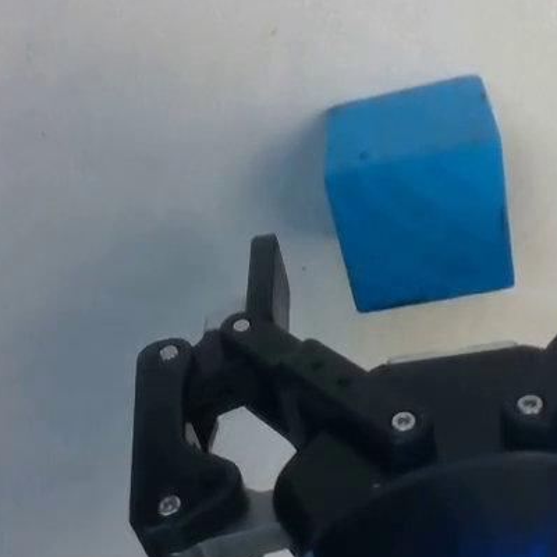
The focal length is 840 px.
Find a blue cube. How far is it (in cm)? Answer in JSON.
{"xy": [418, 191], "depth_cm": 23.6}
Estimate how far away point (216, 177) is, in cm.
29.4
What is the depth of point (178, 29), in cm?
26.5
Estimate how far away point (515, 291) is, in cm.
31.7
